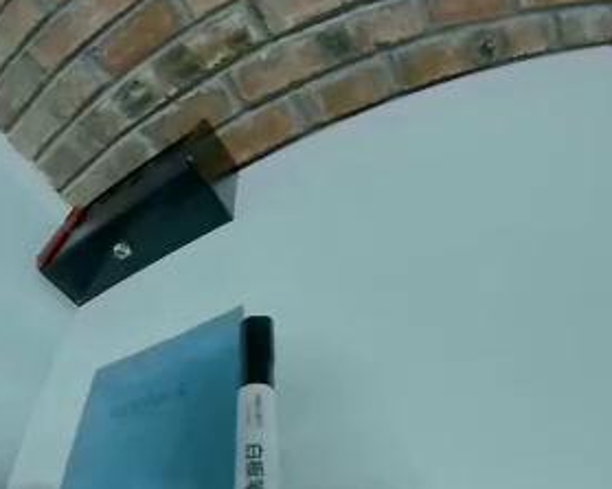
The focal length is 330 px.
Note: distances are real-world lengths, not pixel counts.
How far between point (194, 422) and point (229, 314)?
0.075 meters

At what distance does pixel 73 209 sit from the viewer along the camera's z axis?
1.414 feet

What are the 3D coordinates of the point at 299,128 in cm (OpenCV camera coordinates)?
(-0.7, -14.9, 44.1)

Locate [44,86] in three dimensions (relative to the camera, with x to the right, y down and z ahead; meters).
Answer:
(-0.317, -0.227, 0.359)

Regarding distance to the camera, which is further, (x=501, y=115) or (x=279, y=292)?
(x=501, y=115)

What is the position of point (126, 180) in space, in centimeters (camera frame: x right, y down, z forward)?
(-23.3, -9.5, 41.9)

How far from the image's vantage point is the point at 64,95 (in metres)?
0.370

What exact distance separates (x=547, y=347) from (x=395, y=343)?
68mm

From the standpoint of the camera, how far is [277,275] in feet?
0.775

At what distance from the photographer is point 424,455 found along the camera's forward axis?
10.9 cm

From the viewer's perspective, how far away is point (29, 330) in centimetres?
29.6

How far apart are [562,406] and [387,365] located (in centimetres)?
7.7

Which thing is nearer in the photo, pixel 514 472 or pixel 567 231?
pixel 514 472

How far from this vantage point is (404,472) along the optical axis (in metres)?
0.106

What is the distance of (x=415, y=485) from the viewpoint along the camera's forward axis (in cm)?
10.1

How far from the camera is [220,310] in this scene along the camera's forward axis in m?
0.231

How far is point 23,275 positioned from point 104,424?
0.895 ft

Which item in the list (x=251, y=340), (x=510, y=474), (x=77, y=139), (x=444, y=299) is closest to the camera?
(x=510, y=474)

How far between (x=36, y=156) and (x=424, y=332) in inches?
20.74

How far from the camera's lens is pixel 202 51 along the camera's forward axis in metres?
0.379

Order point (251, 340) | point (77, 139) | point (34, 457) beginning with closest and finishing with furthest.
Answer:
1. point (251, 340)
2. point (34, 457)
3. point (77, 139)

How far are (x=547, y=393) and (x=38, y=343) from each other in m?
0.447
